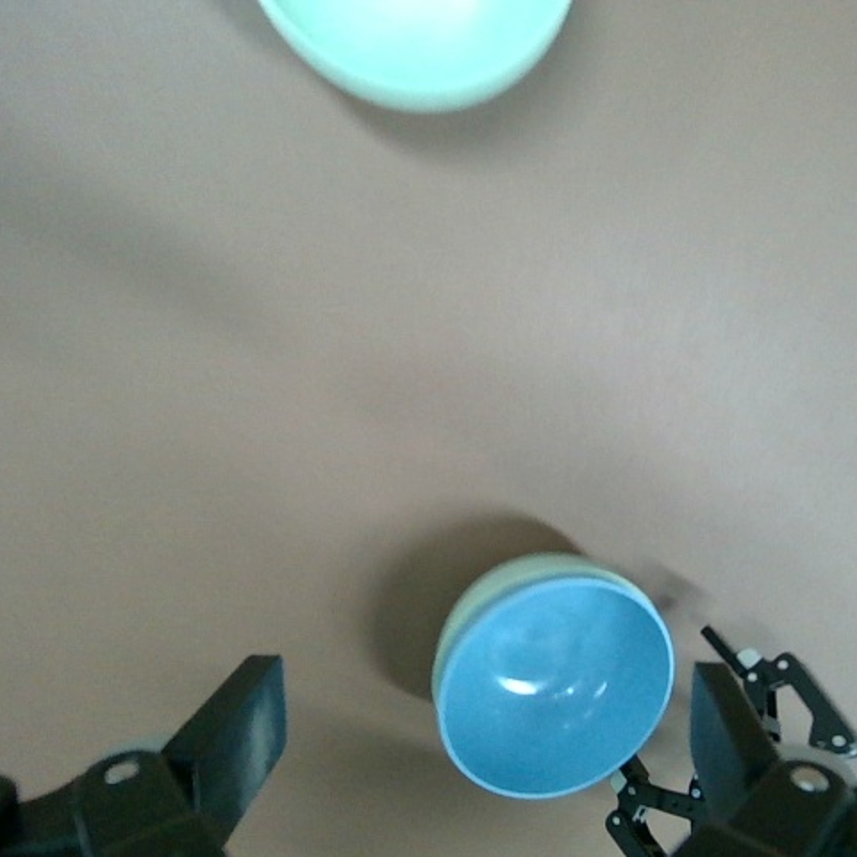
What is the distance between the camera and the blue bowl @ (552, 679)? Use a full sentence.
Answer:
The range from the camera to the blue bowl @ (552, 679) is 16.6 inches.
Before the grasp: does the blue bowl @ (552, 679) fit within a 2 inches grip aperture?
Answer:
No.
